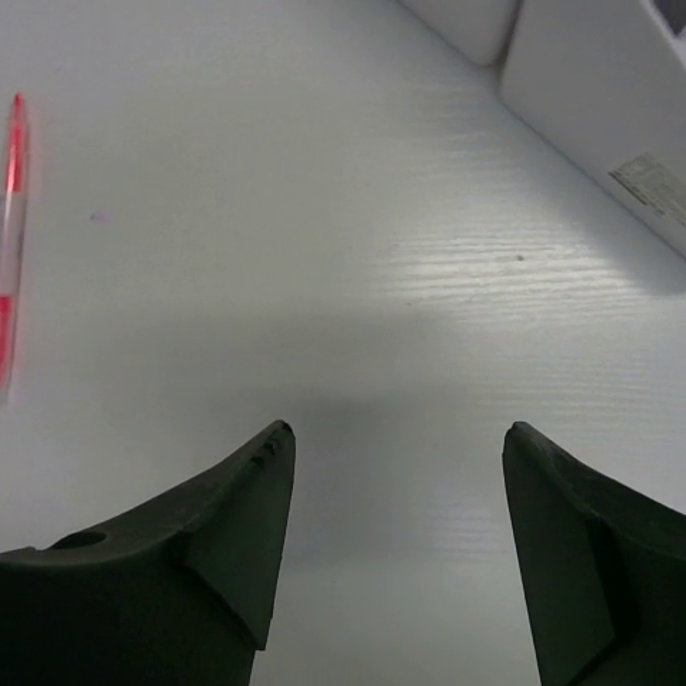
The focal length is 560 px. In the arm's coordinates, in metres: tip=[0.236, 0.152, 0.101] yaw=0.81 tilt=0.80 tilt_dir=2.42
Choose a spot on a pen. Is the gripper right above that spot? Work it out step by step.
Pen: at (9, 249)
Going straight down, the gripper lands at: (411, 386)
Offset right in the picture ≈ -0.191 m
Offset up in the picture ≈ 0.067 m
Picture right, in the arm's axes = (cos(yaw), sin(yaw)) = (cos(0.81), sin(0.81)) = (0.689, 0.724)
Picture up, in the arm's axes = (-sin(yaw), cos(yaw)) = (-0.724, 0.689)
Move = offset right × picture right + offset up × picture up = -0.191 × (0.689, 0.724) + 0.067 × (-0.724, 0.689) = (-0.180, -0.092) m
Goal = tip + move = (0.236, 0.152) + (-0.180, -0.092) = (0.056, 0.060) m
Length of the move = √((-0.180)² + (-0.092)²) = 0.202 m
Lined up (within 0.02 m)? 0.202 ≥ 0.02, so no
